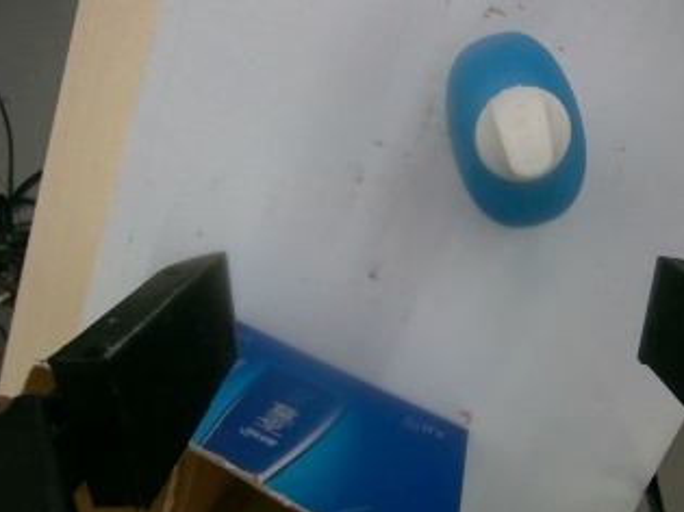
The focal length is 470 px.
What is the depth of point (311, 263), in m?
0.388
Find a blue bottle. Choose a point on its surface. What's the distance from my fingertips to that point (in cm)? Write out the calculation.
Where the fingertips would meet: at (431, 291), depth ≈ 11.4 cm
Blue bottle: at (517, 135), depth ≈ 15.7 cm
Forward = object depth − fingertip depth = 15.7 − 11.4 = 4.3 cm
Right of the fingertips ≈ 3.3 cm
Down from the fingertips ≈ -4.9 cm
Total distance = √(forward² + right² + down²) = √(4.3² + 3.3² + (-4.9)²) = 7.3 cm
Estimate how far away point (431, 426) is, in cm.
36.1
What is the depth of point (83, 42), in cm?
41.1
